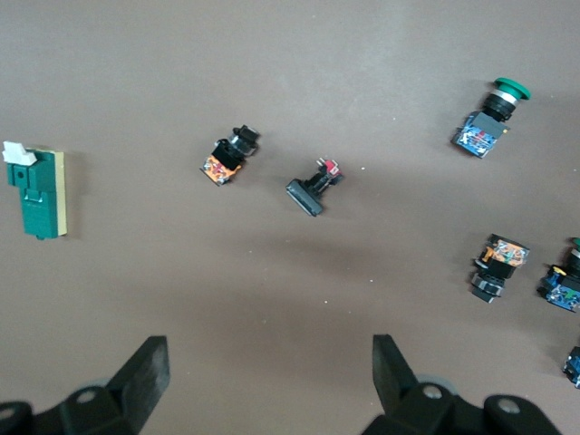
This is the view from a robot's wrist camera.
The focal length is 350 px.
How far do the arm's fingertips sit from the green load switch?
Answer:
roughly 442 mm
